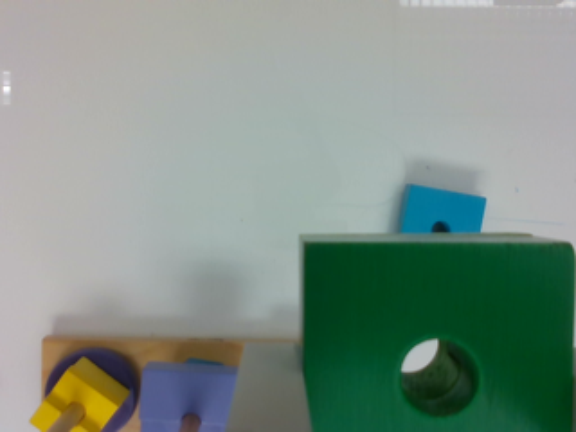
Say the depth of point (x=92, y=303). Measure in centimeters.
Close to 50.1 centimeters.

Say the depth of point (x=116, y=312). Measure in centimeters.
Close to 50.2 centimeters.

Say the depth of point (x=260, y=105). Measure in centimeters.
Close to 50.0 centimeters.

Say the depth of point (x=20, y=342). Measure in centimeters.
Close to 49.9 centimeters.

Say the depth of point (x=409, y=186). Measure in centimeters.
Close to 48.6 centimeters.

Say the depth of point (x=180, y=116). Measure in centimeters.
Close to 49.8 centimeters.

